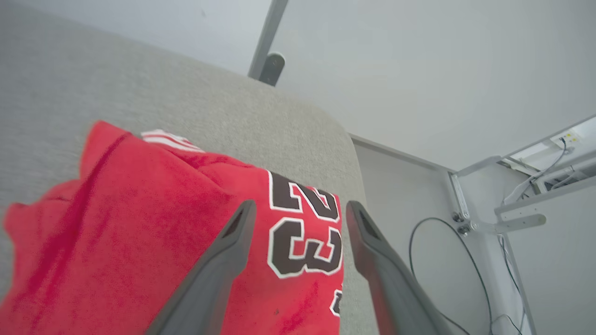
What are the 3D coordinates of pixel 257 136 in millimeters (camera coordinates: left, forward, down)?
(50, 288, -39)

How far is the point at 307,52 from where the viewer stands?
57.0cm

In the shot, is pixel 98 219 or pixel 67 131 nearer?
pixel 98 219

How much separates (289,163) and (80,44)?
263mm

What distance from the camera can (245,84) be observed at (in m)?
0.328

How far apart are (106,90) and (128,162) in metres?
0.122

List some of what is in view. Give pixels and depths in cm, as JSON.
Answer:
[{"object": "table", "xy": [186, 93], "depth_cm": 26.8}, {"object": "garment", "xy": [140, 223], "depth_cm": 14.5}]

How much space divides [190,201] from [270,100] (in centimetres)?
22.0

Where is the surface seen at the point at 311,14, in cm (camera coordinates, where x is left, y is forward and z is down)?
(-3.0, 47.7, -32.2)

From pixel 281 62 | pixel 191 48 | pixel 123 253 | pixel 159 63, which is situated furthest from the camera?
pixel 281 62

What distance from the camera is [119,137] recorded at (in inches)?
6.31

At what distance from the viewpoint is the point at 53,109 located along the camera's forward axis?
19.0 centimetres

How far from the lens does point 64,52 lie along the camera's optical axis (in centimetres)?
22.2

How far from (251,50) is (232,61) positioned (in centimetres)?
5.0

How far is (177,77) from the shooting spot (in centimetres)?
27.4

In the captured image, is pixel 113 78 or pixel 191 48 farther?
pixel 191 48

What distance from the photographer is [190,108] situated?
0.260 metres

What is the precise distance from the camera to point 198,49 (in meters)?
0.446
